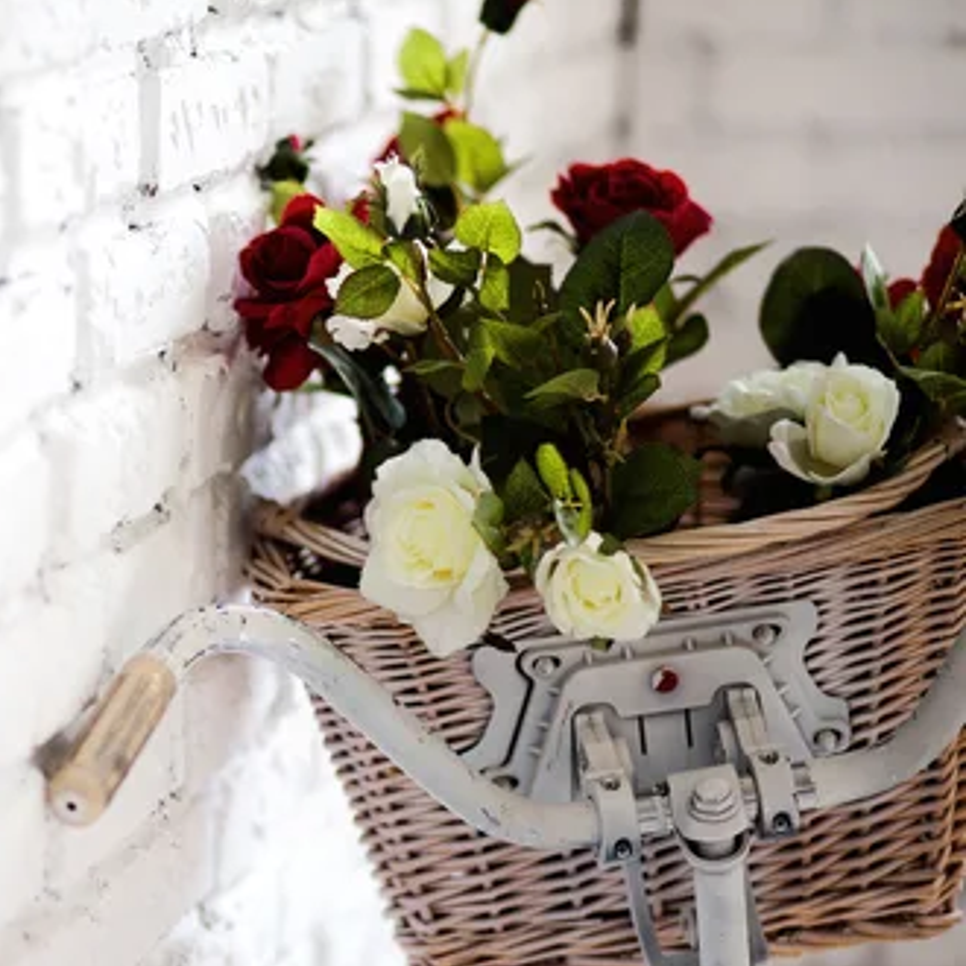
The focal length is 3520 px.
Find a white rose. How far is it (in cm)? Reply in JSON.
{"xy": [431, 548], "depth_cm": 160.3}
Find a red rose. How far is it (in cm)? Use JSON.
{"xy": [288, 294], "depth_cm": 168.1}
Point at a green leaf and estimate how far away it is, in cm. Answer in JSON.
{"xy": [818, 308], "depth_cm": 178.3}
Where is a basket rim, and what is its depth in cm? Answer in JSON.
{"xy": [677, 540], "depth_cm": 164.8}
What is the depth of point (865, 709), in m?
1.753
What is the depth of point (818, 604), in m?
1.706
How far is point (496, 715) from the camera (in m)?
1.714
